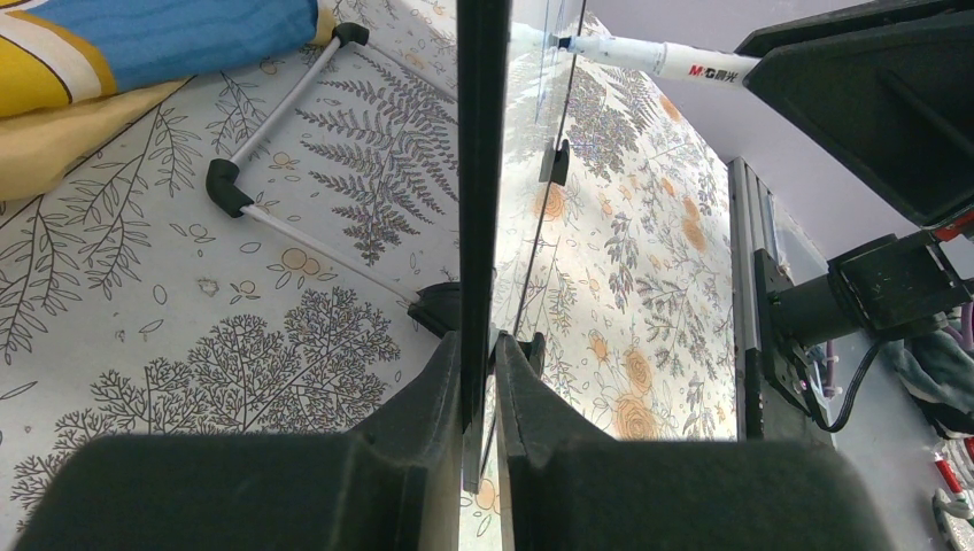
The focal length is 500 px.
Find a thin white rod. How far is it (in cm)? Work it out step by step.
Location: (252, 211)
Edges: (244, 206), (418, 300)
Size in pixels = √((418 − 244)² + (300 − 206)²) = 198 px
Physical size ≈ 8.7 cm
Depth = focal length × physical size ÷ size in pixels = 500 × 8.7 ÷ 198 = 22.0 cm
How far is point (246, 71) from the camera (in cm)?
23.7
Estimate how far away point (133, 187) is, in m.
0.18
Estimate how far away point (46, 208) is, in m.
0.16
